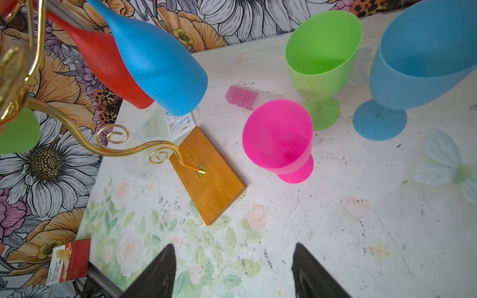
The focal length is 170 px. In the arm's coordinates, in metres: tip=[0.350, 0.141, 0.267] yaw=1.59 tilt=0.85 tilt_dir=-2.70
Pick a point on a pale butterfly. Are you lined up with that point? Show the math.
Pale butterfly: at (429, 175)
Spot straight below the gripper: (293, 222)
Gap right in the picture ~ 0.204 m
Gap up in the picture ~ 0.070 m
Picture right, in the arm's axes = (cos(yaw), sin(yaw)) = (cos(1.59), sin(1.59)) = (-0.019, 1.000)
Picture up, in the arm's axes = (-sin(yaw), cos(yaw)) = (-1.000, -0.019)
Move = gap right * picture right + gap up * picture up = 0.204 * (-0.019, 1.000) + 0.070 * (-1.000, -0.019) = (-0.074, 0.203) m
Target = tip + move = (0.350, 0.141) + (-0.074, 0.203) = (0.276, 0.344) m
Distance to move = sqrt((-0.074)**2 + 0.203**2) = 0.216 m
Lined up (within 0.02 m)? 0.216 >= 0.02, so no
